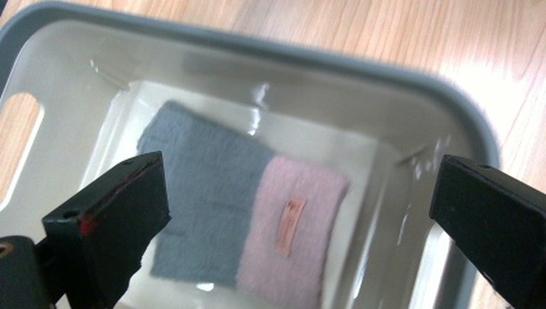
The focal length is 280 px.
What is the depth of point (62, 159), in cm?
21.6
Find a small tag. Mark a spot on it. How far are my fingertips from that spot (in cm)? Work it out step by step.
Where the fingertips would meet: pixel (296, 173), depth ≈ 11.4 cm
Small tag: pixel (296, 202), depth ≈ 16.5 cm
Forward = object depth - fingertip depth = 16.5 - 11.4 = 5.1 cm
Right of the fingertips ≈ 0.4 cm
Down from the fingertips ≈ 2.1 cm
Straight-line distance = √(forward² + right² + down²) = √(5.1² + 0.4² + 2.1²) = 5.5 cm
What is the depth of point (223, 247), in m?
0.176
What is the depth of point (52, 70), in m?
0.191
